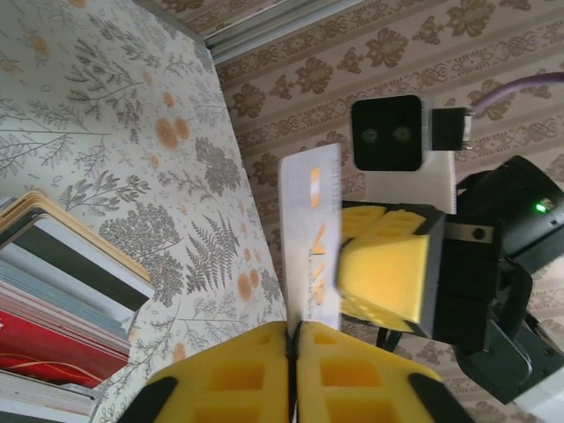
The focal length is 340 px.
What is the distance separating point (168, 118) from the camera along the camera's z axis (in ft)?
1.42

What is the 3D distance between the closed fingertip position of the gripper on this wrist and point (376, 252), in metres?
0.05

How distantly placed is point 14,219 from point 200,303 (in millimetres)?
254

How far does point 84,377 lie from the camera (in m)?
0.19

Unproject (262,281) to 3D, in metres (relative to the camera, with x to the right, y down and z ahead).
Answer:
(-0.038, 0.115, 0.568)

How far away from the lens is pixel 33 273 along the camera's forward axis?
0.17 m

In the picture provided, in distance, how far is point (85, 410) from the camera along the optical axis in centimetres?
18.5

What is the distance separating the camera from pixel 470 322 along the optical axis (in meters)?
0.17

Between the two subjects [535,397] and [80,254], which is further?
[535,397]

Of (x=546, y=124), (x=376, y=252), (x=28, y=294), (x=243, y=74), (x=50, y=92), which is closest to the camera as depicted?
(x=376, y=252)

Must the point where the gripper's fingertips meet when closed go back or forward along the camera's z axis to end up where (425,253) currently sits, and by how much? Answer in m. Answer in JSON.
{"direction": "forward", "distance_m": 0.034}

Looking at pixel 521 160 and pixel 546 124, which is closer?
pixel 521 160

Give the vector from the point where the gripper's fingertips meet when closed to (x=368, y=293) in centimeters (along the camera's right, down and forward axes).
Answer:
(2.8, -0.5, 3.0)

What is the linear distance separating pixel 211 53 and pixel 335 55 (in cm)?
23.4

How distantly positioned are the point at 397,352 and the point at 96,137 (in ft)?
1.97

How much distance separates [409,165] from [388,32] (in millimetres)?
502

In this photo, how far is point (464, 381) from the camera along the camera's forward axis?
1.977 ft

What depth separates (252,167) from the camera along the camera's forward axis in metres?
0.69

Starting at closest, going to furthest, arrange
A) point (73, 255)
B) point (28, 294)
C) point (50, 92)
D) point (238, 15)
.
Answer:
1. point (28, 294)
2. point (73, 255)
3. point (50, 92)
4. point (238, 15)

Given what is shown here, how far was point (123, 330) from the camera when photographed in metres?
0.20

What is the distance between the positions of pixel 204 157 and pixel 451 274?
391mm

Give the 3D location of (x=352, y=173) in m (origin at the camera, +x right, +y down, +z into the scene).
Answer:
(0.123, -0.071, 0.631)

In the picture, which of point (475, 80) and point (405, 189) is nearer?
point (405, 189)

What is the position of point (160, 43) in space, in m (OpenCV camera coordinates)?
(-0.167, -0.227, 0.459)

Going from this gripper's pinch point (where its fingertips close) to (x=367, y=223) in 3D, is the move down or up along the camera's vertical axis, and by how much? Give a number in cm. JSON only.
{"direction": "up", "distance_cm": 2.9}

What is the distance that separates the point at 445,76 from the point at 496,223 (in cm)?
48.1

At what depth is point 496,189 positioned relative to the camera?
0.23 metres
